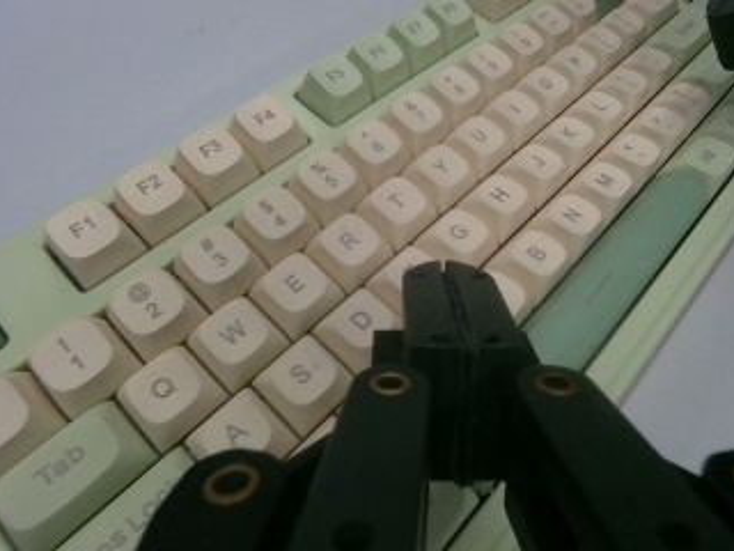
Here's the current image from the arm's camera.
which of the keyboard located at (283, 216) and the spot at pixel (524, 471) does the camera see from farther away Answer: keyboard located at (283, 216)
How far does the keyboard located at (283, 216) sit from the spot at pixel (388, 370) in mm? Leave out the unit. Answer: 71
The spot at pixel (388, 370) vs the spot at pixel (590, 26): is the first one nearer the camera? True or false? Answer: true
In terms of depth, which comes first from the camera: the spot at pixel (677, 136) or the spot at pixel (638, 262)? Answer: spot at pixel (638, 262)
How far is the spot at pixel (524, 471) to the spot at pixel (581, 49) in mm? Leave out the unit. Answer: 167
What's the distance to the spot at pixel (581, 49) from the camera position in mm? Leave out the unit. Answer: 180
